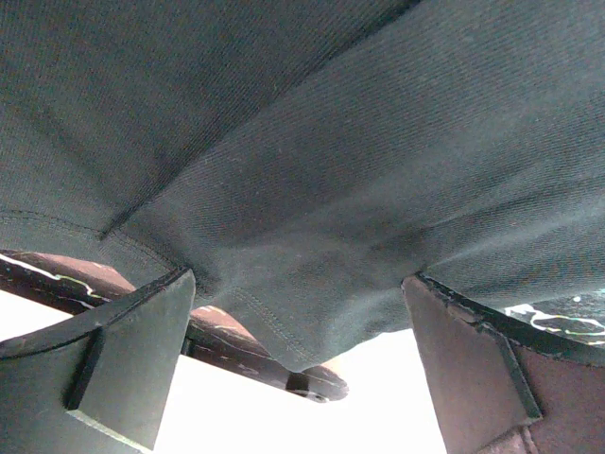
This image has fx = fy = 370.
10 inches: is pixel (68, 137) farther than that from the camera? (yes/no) No
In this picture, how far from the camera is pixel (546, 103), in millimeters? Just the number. 83
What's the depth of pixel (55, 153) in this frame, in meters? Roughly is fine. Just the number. 0.12
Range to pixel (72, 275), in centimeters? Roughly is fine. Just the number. 22
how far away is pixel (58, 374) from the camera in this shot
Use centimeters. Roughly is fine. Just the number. 7
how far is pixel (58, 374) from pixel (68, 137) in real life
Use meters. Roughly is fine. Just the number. 0.08
